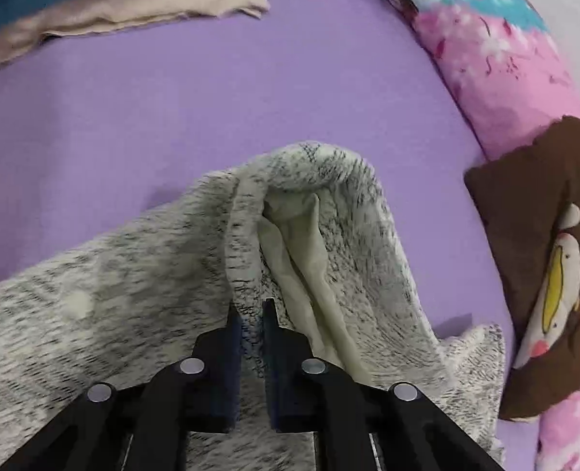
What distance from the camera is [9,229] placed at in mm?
129

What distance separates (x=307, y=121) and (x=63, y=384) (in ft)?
0.86

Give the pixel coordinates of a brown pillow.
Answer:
[545,263]

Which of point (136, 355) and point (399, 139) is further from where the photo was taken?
point (399, 139)

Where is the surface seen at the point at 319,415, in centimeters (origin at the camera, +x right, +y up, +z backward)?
(0.9, -4.5, -6.4)

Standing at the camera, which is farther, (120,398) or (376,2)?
(376,2)

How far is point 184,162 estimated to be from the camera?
0.633 ft

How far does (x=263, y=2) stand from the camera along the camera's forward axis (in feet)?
0.85

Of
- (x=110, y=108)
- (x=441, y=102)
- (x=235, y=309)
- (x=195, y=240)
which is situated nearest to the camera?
(x=235, y=309)

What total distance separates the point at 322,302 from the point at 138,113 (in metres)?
0.19

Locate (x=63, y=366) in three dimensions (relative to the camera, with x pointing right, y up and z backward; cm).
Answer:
(-11.1, -6.8, -10.5)

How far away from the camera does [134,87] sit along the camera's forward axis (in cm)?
19.2

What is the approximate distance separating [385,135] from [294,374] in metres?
0.27

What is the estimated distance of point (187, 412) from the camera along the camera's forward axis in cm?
6.0

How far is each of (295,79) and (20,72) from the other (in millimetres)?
267

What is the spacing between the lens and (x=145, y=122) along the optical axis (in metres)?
0.19

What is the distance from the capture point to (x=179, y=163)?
0.19m

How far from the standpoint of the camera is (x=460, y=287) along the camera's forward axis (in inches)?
10.94
